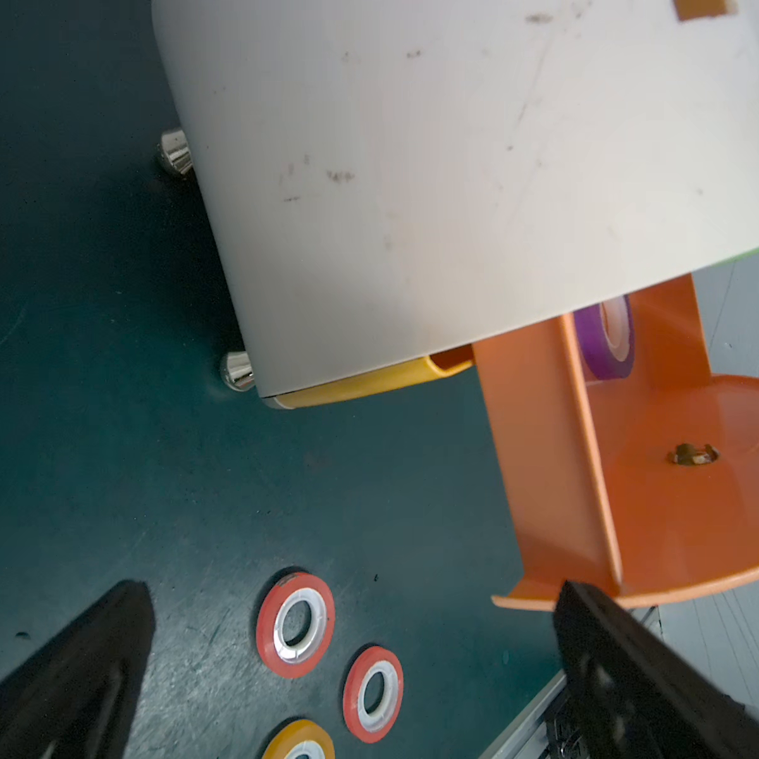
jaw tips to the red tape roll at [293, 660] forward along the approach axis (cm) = 9.3
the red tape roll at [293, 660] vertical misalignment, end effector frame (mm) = down by 176
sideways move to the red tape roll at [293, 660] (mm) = left by 39
